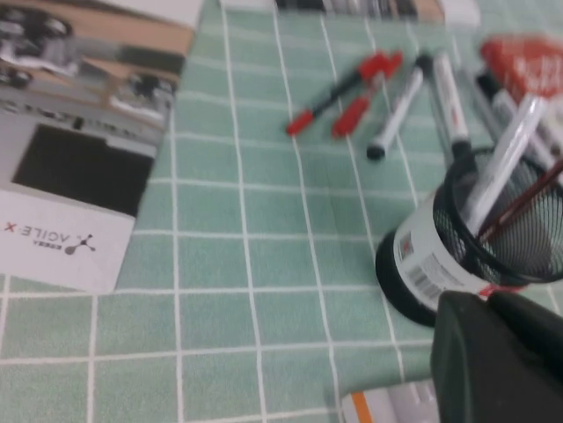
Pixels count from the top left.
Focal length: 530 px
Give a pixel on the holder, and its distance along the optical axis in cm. (x=478, y=245), 29 centimetres
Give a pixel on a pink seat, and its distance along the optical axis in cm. I don't see any pink seat in this image.
